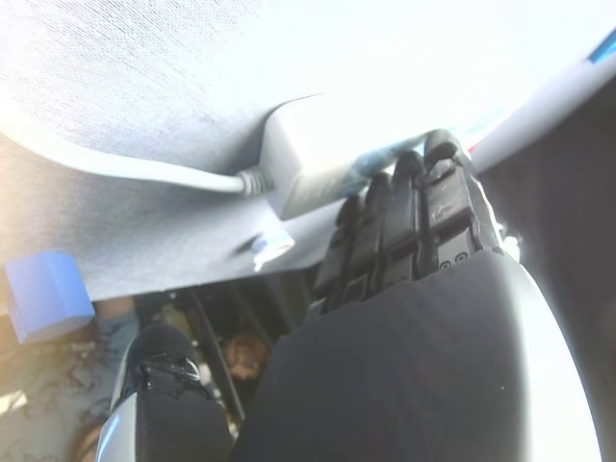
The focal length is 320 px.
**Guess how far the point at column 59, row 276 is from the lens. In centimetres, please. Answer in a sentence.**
The point at column 59, row 276 sits 15.4 centimetres from the camera.

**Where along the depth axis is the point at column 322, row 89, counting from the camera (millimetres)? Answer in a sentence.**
Relative to the camera, the point at column 322, row 89 sits at a depth of 143 millimetres.

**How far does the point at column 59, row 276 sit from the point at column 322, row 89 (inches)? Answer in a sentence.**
A straight line from the point at column 322, row 89 to the point at column 59, row 276 would be 6.2 inches long.

